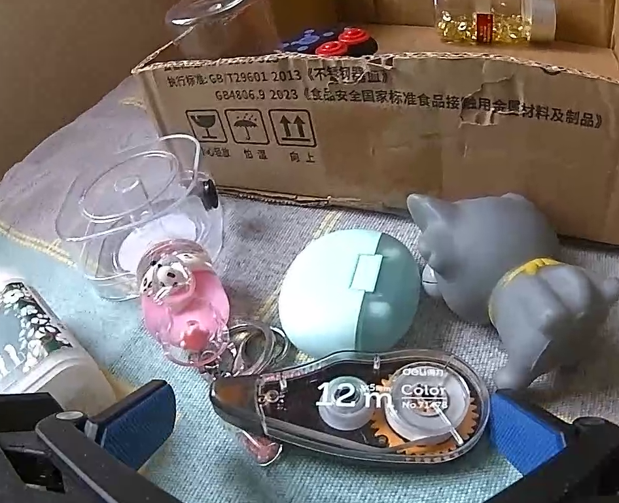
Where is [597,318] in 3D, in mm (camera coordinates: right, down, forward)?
(85, 19, 126)

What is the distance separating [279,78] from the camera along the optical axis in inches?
7.72

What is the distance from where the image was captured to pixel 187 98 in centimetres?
22.5

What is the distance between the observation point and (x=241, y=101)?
0.698 ft

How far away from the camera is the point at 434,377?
0.15 meters

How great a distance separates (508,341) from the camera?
5.49 inches

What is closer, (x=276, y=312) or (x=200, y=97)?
(x=276, y=312)

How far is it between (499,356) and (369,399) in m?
0.05

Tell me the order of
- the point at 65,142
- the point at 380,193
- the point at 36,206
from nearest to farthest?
the point at 380,193, the point at 36,206, the point at 65,142

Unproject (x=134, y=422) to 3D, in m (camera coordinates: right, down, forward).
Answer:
(-0.043, 0.042, 0.110)

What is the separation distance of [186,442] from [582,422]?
0.13m

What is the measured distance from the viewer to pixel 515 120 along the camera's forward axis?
0.17 meters

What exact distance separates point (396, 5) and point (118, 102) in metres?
0.25

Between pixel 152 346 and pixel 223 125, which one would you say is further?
pixel 223 125

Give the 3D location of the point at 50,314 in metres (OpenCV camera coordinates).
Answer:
(-0.096, 0.022, 0.164)

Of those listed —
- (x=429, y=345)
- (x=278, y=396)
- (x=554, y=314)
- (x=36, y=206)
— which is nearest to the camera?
(x=554, y=314)

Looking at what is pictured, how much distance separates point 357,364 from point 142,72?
0.17 metres

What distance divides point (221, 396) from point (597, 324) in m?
0.12

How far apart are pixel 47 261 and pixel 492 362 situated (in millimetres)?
237

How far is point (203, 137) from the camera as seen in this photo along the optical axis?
239 mm

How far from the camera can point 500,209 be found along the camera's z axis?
0.16 m

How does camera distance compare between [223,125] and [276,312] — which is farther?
[223,125]

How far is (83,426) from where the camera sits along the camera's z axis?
94 mm
